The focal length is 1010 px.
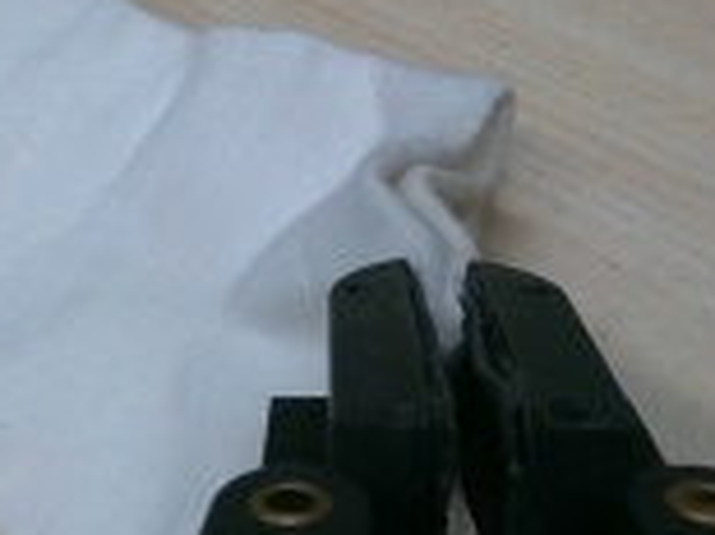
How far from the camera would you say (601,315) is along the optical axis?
138 mm

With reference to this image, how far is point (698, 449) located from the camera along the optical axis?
0.127m

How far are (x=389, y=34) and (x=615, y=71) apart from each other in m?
0.038

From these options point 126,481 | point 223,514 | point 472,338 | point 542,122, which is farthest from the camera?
point 542,122

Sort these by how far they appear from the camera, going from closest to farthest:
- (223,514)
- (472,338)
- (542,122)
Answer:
(223,514), (472,338), (542,122)

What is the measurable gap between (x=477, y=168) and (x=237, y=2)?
6.9cm

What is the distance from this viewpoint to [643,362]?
0.134m

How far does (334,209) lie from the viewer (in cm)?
11.8

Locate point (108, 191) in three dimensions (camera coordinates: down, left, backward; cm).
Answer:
(-1.2, 3.9, -15.7)

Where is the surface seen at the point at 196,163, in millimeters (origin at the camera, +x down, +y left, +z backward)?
(-15, 24, -147)

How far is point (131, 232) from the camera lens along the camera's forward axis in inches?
5.79

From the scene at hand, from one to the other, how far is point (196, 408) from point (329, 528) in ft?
0.185

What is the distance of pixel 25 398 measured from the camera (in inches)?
5.23

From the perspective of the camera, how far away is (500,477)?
78 mm

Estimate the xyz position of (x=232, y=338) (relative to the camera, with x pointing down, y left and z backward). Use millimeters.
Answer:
(9, 15, -124)

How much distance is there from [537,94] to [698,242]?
3.5cm

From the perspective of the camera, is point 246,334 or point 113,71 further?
point 113,71

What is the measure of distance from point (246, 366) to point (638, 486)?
0.196 ft

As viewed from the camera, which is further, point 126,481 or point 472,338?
point 126,481

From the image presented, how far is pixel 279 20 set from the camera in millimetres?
175

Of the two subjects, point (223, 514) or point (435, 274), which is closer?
point (223, 514)

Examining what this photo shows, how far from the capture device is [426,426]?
0.246 ft
